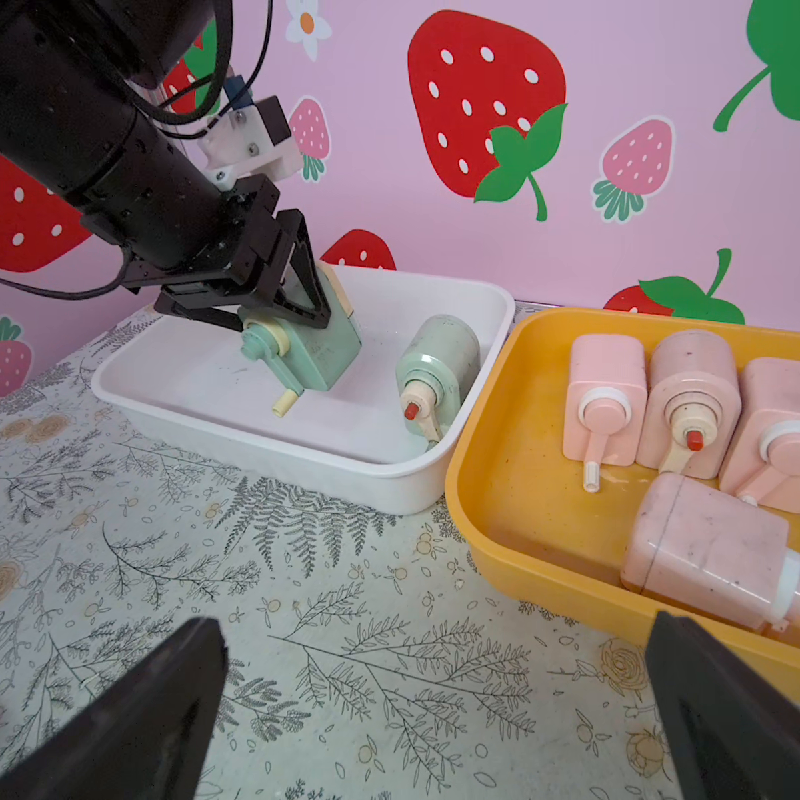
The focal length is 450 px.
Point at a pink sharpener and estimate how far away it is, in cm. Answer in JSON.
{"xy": [608, 359], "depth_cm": 32.8}
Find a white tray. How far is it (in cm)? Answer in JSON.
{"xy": [195, 395], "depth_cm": 48.9}
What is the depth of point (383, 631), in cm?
28.7
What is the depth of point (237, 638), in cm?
29.3
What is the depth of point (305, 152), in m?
0.608
